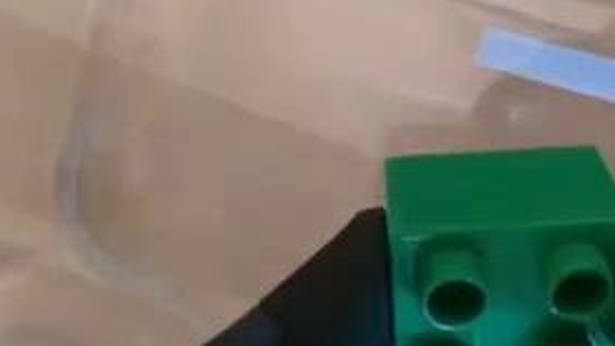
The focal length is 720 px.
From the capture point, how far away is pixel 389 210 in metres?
0.09

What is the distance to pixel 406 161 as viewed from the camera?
10.2 centimetres

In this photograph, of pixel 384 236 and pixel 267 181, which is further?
pixel 267 181

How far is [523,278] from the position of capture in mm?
89

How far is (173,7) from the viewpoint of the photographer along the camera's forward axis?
0.18 metres

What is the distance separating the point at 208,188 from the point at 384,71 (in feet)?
0.18

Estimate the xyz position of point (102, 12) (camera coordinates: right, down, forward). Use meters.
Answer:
(-0.051, -0.041, 0.191)

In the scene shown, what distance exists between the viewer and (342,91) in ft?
0.56

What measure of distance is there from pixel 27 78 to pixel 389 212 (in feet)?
0.46

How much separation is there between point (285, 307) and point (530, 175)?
39 millimetres

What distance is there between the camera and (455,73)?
0.519ft

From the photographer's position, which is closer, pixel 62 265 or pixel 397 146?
pixel 397 146

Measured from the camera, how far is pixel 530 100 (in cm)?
15.2

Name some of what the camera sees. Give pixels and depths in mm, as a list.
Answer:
- green block (508, 311): 92 mm

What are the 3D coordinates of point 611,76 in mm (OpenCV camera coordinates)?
(66, -21, 145)

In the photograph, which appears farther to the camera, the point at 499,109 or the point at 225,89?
the point at 225,89

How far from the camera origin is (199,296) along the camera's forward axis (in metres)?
0.19

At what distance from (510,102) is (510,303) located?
7.3 centimetres
